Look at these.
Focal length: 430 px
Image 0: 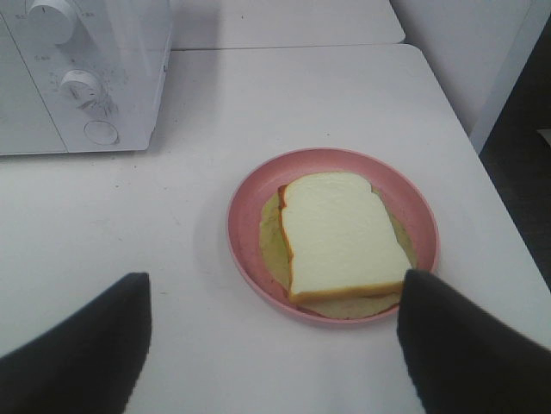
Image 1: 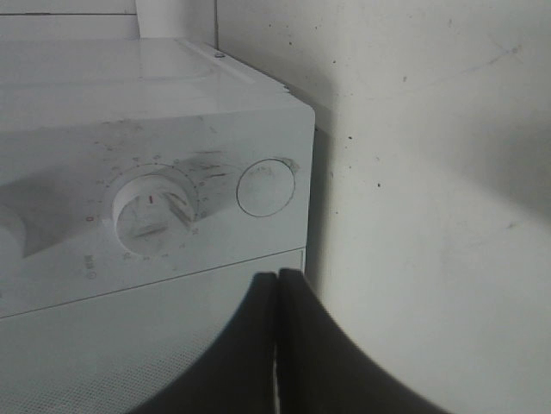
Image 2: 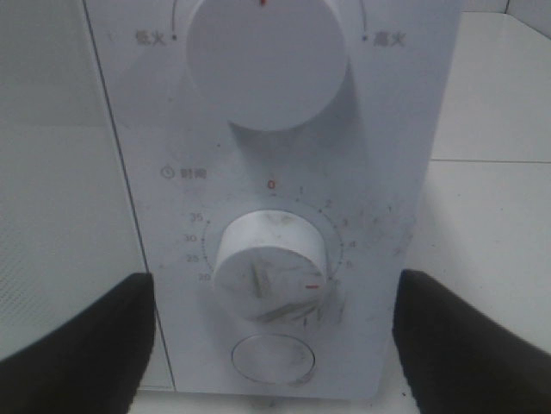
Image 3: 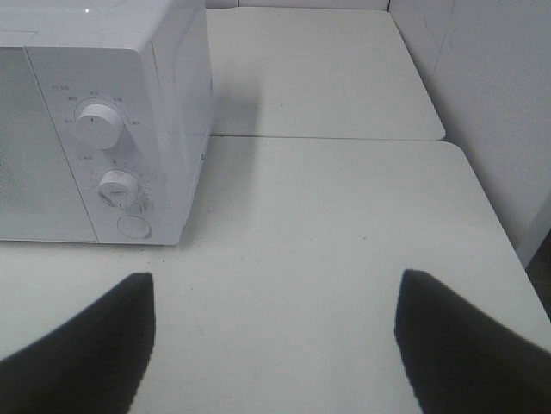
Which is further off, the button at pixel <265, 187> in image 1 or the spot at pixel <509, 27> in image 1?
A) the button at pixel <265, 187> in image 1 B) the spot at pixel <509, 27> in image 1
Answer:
A
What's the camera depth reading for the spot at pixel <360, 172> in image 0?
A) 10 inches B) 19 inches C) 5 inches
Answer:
B
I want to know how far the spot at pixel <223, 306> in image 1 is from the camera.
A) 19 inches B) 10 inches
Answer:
B
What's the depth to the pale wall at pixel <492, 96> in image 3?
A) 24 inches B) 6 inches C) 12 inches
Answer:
A
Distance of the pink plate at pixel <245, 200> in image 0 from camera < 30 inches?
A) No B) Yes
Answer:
B
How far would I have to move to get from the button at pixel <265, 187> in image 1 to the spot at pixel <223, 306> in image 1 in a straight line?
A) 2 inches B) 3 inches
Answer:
B
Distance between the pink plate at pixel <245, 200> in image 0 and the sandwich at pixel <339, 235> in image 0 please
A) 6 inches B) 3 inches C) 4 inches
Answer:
C
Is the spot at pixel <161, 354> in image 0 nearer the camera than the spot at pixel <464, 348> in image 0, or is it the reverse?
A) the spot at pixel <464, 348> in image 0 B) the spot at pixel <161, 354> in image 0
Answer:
A
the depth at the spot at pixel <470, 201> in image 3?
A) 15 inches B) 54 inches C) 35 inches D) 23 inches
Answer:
D
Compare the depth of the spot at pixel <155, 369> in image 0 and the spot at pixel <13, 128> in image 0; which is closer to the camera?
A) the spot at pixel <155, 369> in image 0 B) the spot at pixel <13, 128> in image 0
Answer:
A
